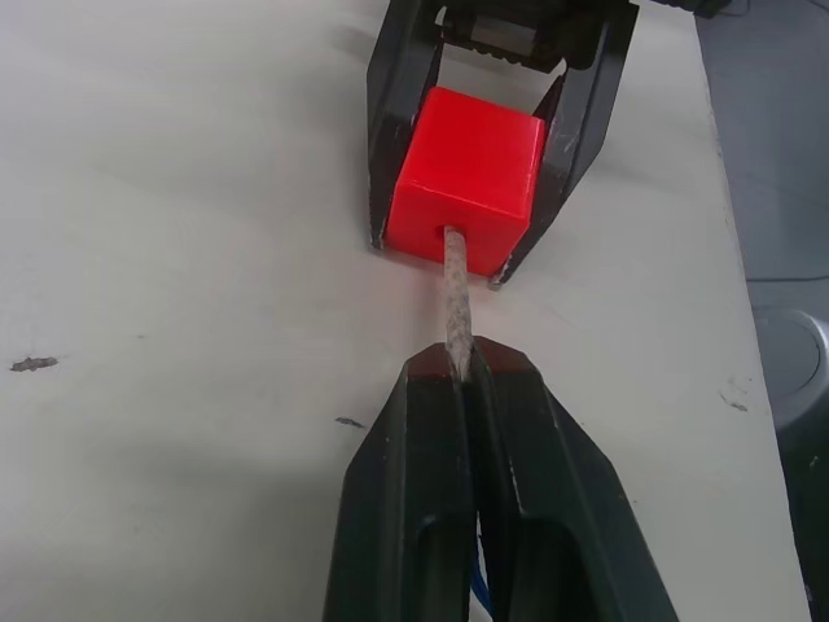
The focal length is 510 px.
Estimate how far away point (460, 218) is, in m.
0.115
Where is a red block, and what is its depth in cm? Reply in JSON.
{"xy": [470, 167], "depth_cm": 11.3}
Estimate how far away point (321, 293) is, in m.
0.122
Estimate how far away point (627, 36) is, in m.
0.123
